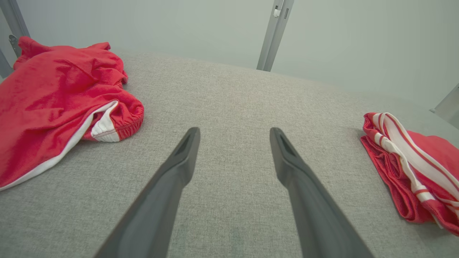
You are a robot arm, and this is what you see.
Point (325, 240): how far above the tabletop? 12 cm.
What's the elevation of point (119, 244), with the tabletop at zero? 11 cm.
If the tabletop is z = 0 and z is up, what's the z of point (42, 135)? 2 cm.
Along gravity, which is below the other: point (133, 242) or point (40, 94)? Point (40, 94).
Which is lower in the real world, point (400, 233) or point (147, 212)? Point (400, 233).
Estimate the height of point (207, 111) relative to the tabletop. 0 cm.
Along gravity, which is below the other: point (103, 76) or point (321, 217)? Point (103, 76).
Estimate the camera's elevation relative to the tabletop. 18 cm.
